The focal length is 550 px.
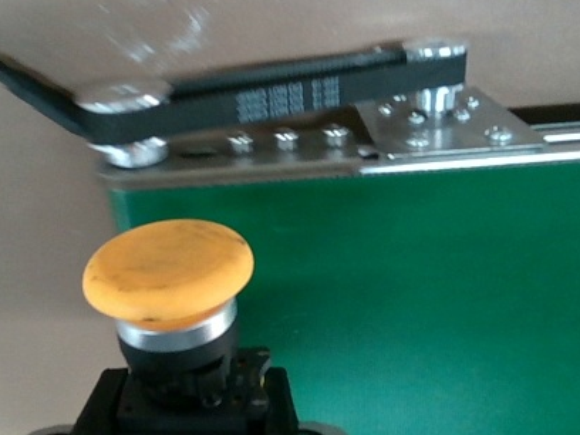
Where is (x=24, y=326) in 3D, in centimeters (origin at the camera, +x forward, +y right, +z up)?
(27.4, -13.7, -5.7)

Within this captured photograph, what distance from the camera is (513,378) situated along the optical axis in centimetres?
20.8

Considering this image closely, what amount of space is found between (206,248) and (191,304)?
0.053 ft

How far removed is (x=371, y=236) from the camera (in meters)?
0.178

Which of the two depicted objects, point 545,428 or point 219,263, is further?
point 545,428

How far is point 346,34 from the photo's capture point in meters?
0.214

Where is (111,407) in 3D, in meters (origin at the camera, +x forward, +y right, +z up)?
(0.135, -0.045, -0.047)

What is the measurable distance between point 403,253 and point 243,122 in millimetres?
66

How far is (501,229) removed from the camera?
0.179 meters

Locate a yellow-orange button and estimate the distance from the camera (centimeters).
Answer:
(168, 272), 11.8 centimeters

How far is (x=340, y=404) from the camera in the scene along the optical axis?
0.211 metres

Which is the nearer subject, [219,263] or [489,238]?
[219,263]

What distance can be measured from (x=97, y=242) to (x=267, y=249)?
0.112m

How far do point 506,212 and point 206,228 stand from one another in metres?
0.096

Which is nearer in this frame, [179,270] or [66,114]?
[179,270]

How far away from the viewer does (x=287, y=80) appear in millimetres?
176

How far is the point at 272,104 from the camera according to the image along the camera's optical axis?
171 millimetres

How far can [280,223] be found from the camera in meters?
0.174
